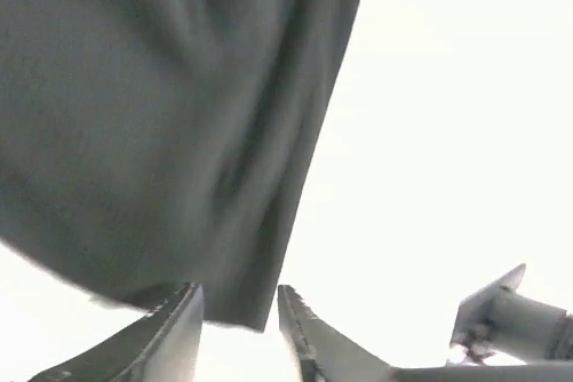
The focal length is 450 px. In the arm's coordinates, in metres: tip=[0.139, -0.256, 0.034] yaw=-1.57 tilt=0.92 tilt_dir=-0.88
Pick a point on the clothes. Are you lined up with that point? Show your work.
Clothes: at (122, 112)
Spot straight below the gripper: (165, 261)
Error right in the image ≈ -0.009 m
Error up in the image ≈ 0.057 m
Image right, in the arm's axes = (cos(yaw), sin(yaw)) = (cos(-1.57), sin(-1.57)) = (0.001, -1.000)
Image up, in the arm's axes = (-sin(yaw), cos(yaw)) = (1.000, 0.001)
Move = error right × image right + error up × image up = -0.009 × (0.001, -1.000) + 0.057 × (1.000, 0.001) = (0.057, 0.009) m
New position = tip + move = (0.139, -0.256) + (0.057, 0.009) = (0.196, -0.247) m
Length of the move = √(0.057² + 0.009²) = 0.058 m
Lined up (within 0.02 m)? 0.058 ≥ 0.02, so no
